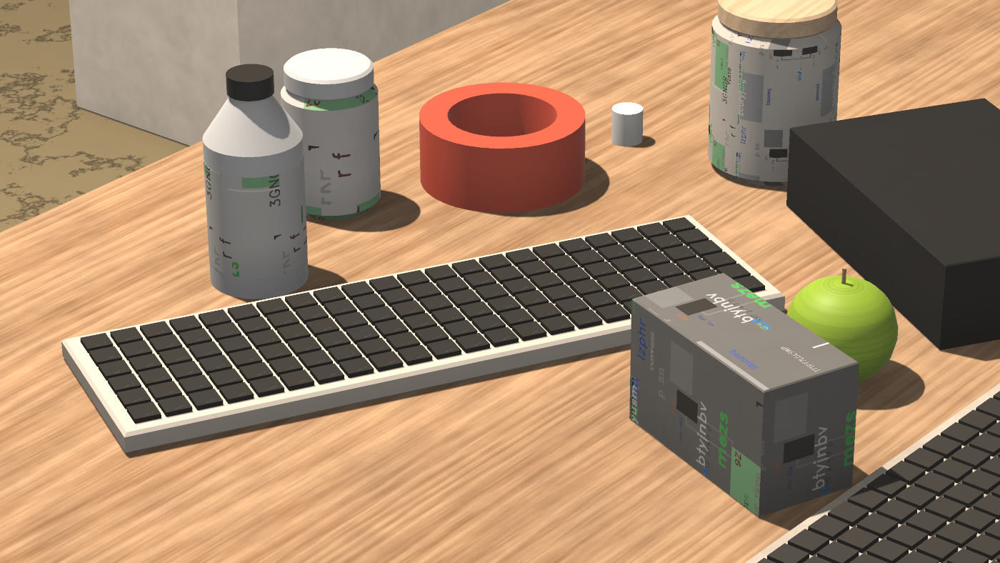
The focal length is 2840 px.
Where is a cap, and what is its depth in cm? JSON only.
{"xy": [627, 124], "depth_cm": 202.2}
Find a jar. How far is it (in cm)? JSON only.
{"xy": [336, 130], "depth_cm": 188.7}
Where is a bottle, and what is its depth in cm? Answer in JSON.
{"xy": [255, 191], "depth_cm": 178.4}
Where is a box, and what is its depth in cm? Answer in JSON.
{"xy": [911, 210], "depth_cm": 179.5}
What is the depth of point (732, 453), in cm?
158.4
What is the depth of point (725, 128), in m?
1.961
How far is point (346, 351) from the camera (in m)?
1.718
